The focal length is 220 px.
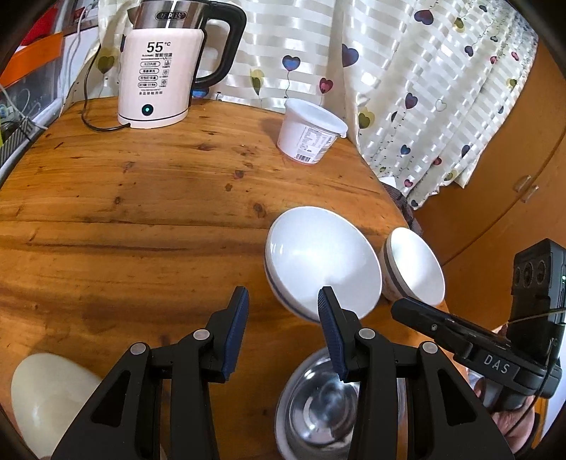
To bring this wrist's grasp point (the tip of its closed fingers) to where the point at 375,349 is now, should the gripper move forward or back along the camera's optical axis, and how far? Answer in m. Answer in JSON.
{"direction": "back", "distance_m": 0.064}

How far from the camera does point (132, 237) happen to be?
18.0 cm

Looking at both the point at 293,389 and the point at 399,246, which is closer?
the point at 293,389

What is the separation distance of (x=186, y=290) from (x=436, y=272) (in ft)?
1.014

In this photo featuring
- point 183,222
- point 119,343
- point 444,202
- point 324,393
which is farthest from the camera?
point 444,202

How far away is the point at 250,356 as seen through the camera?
0.537 feet

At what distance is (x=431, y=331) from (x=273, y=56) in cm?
60.0

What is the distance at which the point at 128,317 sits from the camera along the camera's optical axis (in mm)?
140

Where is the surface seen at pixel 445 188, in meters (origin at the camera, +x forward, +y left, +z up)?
(0.783, -0.769, 0.226)

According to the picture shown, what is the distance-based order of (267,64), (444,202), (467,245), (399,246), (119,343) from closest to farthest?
1. (119,343)
2. (399,246)
3. (267,64)
4. (467,245)
5. (444,202)

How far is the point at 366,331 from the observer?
0.253 feet

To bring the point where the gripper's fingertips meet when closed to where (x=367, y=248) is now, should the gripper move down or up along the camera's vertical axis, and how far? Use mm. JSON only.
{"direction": "up", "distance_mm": 23}

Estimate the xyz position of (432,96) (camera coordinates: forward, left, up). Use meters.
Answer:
(0.530, -0.559, 0.521)

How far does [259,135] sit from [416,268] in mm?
355

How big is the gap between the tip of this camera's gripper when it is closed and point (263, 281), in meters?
0.083

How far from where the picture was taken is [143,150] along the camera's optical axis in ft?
0.828

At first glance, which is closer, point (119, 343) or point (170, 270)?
point (119, 343)

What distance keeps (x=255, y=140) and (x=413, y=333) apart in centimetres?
40.6

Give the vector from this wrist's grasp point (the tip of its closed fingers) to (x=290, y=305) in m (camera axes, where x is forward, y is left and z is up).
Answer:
(0.020, -0.007, -0.014)

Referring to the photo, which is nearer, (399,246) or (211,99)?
(399,246)

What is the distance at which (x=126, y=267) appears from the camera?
16.3 centimetres

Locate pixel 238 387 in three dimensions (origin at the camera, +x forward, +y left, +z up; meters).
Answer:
(0.144, 0.035, -0.122)

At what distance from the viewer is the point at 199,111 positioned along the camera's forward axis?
0.371 metres

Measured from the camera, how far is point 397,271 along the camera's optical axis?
0.204 meters

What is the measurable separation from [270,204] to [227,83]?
0.354m

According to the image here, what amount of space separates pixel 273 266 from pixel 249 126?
0.348 meters

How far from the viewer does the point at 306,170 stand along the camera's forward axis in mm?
364
